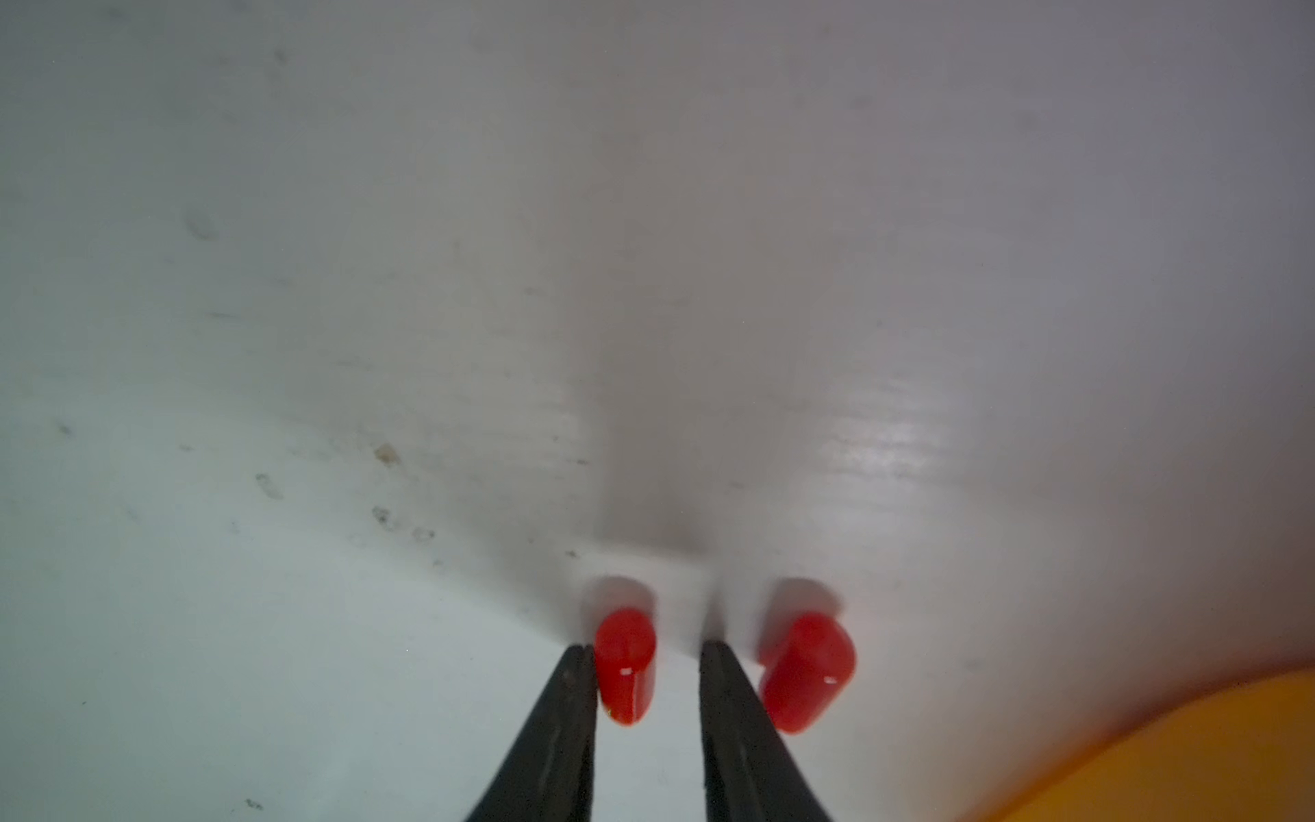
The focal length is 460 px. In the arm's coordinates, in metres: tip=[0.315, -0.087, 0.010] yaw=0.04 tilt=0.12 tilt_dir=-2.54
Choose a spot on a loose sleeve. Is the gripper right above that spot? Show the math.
Loose sleeve: pixel (625, 665)
Spot straight below the gripper: (651, 665)
Gap right in the image: about -0.005 m
Gap up in the image: about 0.008 m
Image right, in the arm's axes = (cos(yaw), sin(yaw)) = (cos(0.04), sin(0.04)) = (0.999, 0.040)
Image up, in the arm's axes = (-sin(yaw), cos(yaw)) = (-0.040, 0.999)
Move = gap right * image right + gap up * image up = -0.005 * (0.999, 0.040) + 0.008 * (-0.040, 0.999) = (-0.005, 0.008) m
Goal = tip + move = (0.315, -0.087) + (-0.005, 0.008) = (0.310, -0.079) m
Length of the move = sqrt((-0.005)^2 + 0.008^2) = 0.009 m
Lined up (within 0.02 m)? 0.009 < 0.02, so yes
